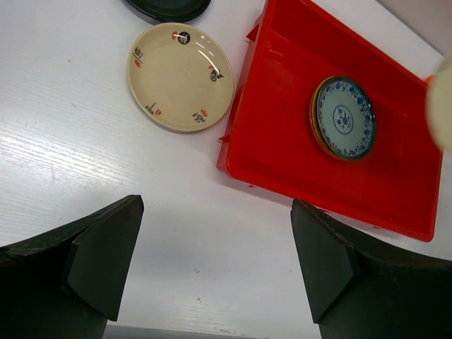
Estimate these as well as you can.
Q: A puck slides from the red plastic bin @ (300,46) horizontally toward the right border of the image. Will it go over the image's central vertical line?
A: No
Q: The red plastic bin @ (300,46) sits toward which compass direction, west or east, if this photo was taken with the camera level and looking south?
A: West
